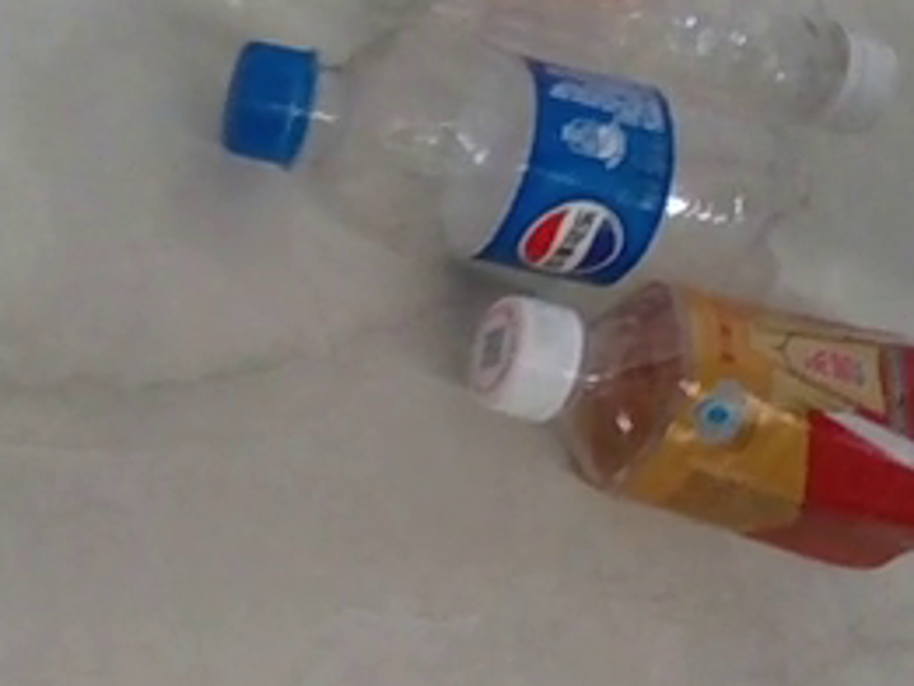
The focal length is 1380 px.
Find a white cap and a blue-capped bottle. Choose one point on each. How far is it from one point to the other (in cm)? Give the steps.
White cap: pixel (530, 341), depth ≈ 33.8 cm
Blue-capped bottle: pixel (449, 145), depth ≈ 34.5 cm
Offset in the image plane ≈ 5.3 cm
Depth offset = 34.5 - 33.8 = 0.7 cm
Straight-line distance = sqrt(offset in the image plane^2 + depth offset^2) = sqrt(5.3^2 + 0.7^2) = 5.3 cm
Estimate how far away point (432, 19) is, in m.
0.378
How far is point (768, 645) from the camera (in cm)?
38.1
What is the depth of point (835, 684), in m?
0.384
